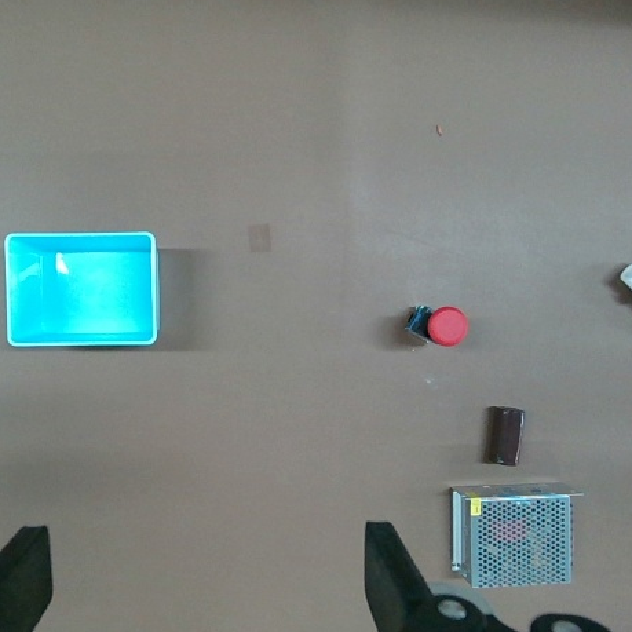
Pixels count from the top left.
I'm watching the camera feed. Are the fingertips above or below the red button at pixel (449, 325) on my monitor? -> Below
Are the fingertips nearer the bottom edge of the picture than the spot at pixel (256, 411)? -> Yes
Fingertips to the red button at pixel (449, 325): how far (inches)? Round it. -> Roughly 17 inches
